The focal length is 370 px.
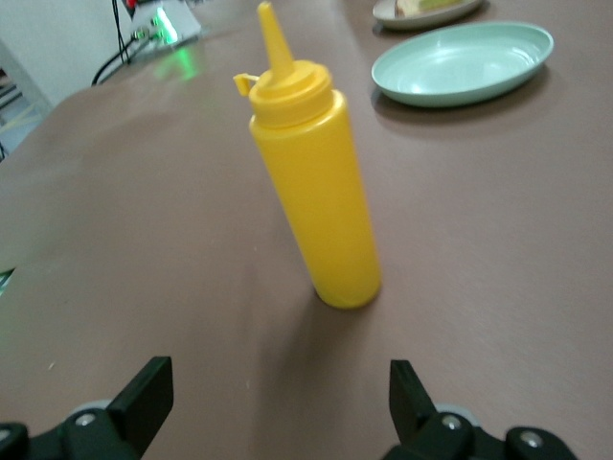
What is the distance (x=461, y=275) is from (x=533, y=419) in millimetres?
92

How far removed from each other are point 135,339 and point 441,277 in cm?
22.9

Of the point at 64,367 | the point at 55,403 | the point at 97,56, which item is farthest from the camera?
the point at 97,56

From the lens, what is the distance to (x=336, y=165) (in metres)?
0.173

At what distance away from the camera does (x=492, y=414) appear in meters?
0.182

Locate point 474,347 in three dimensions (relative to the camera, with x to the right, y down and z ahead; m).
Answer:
(0.094, 0.065, 0.208)

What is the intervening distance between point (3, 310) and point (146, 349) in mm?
191

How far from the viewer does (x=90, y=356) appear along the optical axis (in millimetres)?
281

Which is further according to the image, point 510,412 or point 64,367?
point 64,367

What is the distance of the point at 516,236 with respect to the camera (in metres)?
0.255

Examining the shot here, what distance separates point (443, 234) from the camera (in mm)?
275

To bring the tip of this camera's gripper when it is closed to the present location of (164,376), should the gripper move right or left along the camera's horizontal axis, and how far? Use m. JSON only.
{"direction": "left", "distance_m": 0.045}

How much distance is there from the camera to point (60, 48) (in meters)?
1.117

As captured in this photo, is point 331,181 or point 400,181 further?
point 400,181

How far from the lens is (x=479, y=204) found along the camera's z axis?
0.942 ft

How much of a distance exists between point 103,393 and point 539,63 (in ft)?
1.578

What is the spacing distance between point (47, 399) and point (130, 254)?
14.2 centimetres

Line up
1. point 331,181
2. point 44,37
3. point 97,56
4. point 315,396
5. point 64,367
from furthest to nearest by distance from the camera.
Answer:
1. point 97,56
2. point 44,37
3. point 64,367
4. point 315,396
5. point 331,181

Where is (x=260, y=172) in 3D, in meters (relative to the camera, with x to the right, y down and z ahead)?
(-0.054, -0.065, 0.411)

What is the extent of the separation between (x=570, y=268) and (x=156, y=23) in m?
1.136

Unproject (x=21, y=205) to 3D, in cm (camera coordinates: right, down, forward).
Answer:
(-40.7, -3.7, 51.9)

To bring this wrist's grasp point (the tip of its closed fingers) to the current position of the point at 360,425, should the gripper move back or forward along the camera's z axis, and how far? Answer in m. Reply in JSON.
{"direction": "forward", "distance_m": 0.031}

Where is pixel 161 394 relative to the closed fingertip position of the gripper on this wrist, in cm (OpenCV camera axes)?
(-4.5, 0.2, -2.5)

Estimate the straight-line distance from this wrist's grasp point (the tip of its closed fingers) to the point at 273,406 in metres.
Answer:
0.066

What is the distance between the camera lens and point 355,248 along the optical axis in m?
0.214

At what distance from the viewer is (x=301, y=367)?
0.228 metres

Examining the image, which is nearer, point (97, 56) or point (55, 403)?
point (55, 403)
